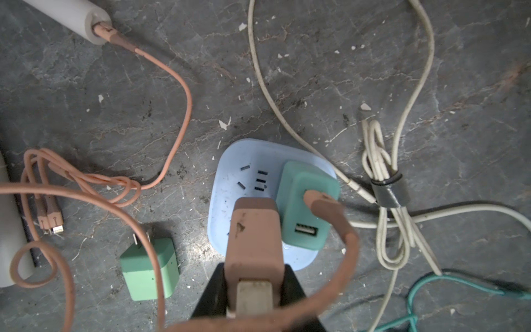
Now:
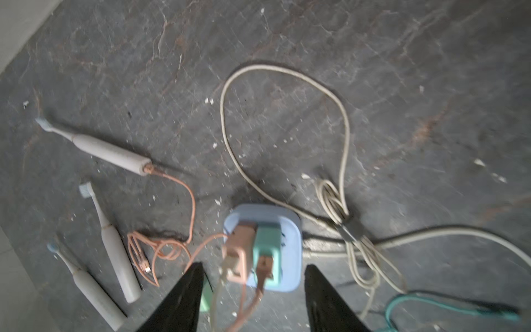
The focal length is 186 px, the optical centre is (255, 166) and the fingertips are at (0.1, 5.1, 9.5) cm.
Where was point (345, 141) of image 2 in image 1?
[426, 67]
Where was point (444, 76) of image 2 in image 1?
out of view
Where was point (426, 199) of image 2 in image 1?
[490, 160]
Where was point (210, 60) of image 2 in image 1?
out of view
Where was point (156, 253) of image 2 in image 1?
[86, 194]
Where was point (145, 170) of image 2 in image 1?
[97, 31]
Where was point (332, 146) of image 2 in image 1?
[411, 70]
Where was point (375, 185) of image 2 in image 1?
[444, 135]
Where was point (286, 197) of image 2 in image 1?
[330, 133]
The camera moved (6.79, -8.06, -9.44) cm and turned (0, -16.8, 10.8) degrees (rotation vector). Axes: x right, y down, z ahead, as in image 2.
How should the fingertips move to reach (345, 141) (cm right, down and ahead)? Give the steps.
In image 1: (426, 67)
Lens distortion: small
Corrected for the turn = (426, 67) rotated by (0, 16.8, -10.8) degrees = (532, -23)
Parallax in x = 532 - 345 = 187 px
Pixels from centre = 532 - 255 = 277 px
Depth = (focal length · move right - pixels from centre · move ahead) / parallax = (186 · 6.79 - 277 · (-9.44)) / 187 = (1262.94 - (-2614.88)) / 187 = 3877.82 / 187 = 20.7 cm
Right of the camera ≈ 10.0 cm
Down from the camera ≈ -2.6 cm
Offset = (right, down, depth) - fingertips = (10.0, -2.6, 20.7) - (0.1, 5.1, 9.5) = (9.9, -7.7, 11.2) cm
Would closing now pinch that exact spot? no
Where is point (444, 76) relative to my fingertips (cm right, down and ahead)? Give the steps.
In image 1: out of view, so can't triangulate
Estimated depth ≈ 17.0 cm
Right of the camera ≈ 17.3 cm
Down from the camera ≈ -7.7 cm
Offset = (right, down, depth) - fingertips = (17.3, -7.7, 17.0) - (0.1, 5.1, 9.5) = (17.2, -12.8, 7.5) cm
Would closing now pinch that exact spot? no
